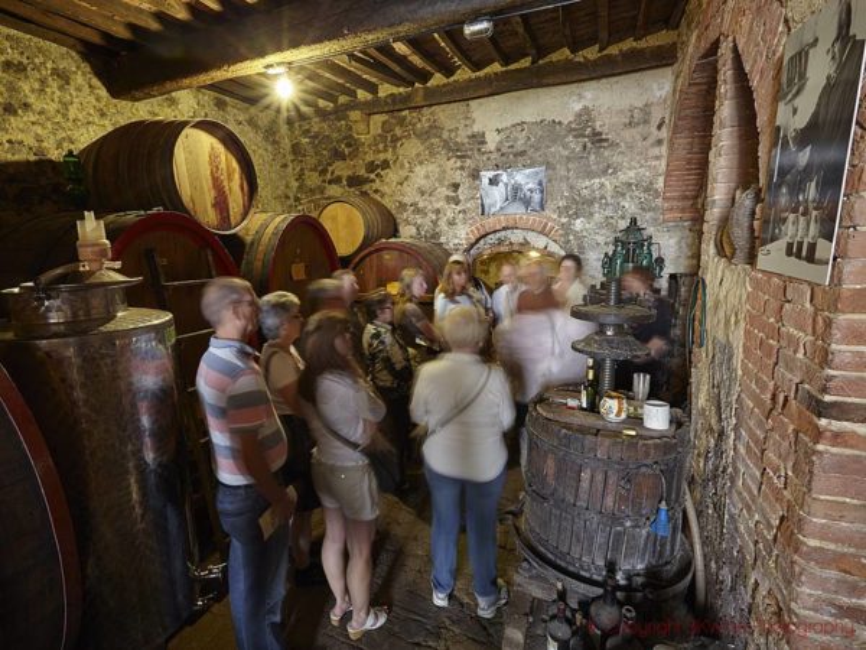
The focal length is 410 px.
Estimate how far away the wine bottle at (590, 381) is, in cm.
262.3
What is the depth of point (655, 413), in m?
2.301
